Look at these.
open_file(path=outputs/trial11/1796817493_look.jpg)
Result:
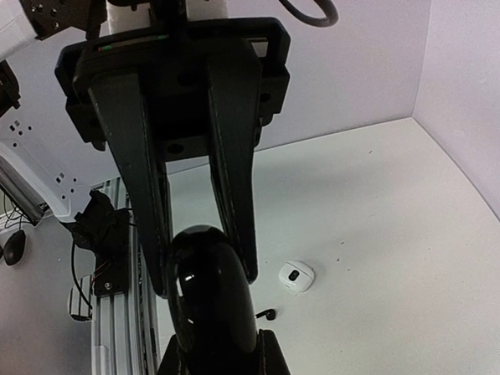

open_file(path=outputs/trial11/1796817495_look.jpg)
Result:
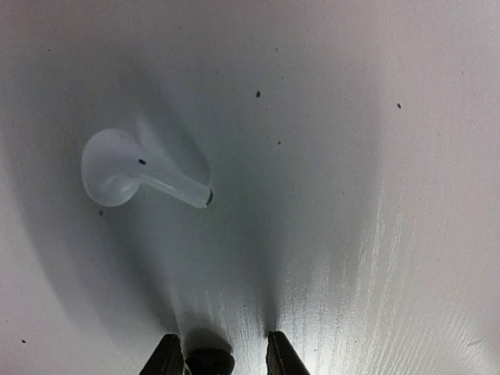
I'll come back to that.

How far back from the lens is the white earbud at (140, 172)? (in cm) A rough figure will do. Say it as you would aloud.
Six centimetres.
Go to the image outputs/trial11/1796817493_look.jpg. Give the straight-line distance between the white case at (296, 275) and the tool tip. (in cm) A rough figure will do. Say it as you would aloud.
Thirty-six centimetres.
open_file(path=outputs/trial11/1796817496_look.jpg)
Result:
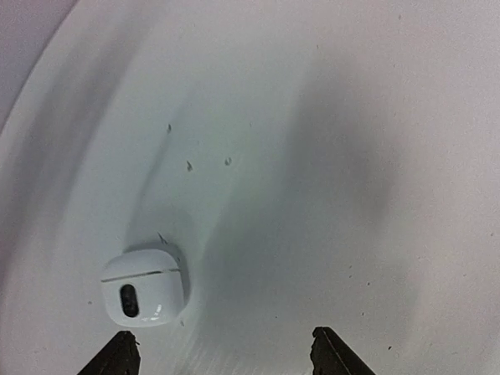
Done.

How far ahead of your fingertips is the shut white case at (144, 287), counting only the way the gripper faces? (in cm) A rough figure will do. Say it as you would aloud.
Five centimetres.
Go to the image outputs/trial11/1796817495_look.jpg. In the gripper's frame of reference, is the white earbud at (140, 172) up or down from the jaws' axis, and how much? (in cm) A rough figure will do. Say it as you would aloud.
Up: seven centimetres.
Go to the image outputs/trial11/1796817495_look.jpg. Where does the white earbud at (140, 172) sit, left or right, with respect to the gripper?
Left.
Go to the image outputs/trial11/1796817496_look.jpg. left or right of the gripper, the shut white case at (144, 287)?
Left.
